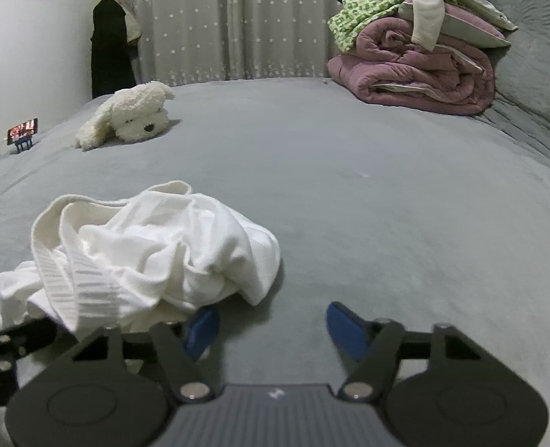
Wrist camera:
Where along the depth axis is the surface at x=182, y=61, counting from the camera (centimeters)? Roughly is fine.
210cm

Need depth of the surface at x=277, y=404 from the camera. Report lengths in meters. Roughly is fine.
0.05m

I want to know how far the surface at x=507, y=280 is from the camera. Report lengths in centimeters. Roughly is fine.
17cm

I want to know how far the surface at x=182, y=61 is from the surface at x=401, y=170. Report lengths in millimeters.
2465mm

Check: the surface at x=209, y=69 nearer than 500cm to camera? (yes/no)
yes

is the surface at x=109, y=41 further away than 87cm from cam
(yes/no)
yes

